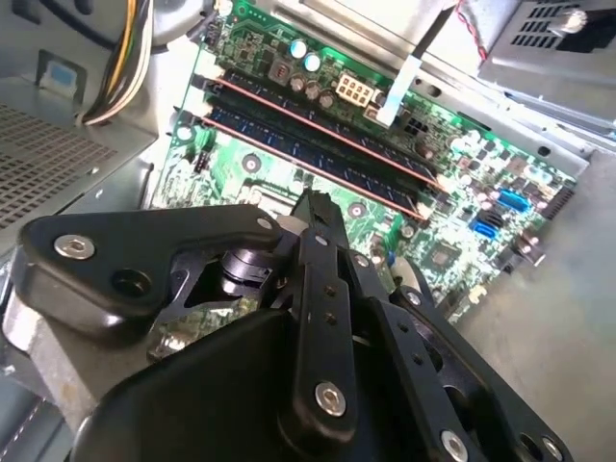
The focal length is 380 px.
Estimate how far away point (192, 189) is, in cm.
24.7
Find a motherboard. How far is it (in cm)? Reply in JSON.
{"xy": [435, 192], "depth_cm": 22.9}
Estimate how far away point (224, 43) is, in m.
0.205
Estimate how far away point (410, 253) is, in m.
0.270
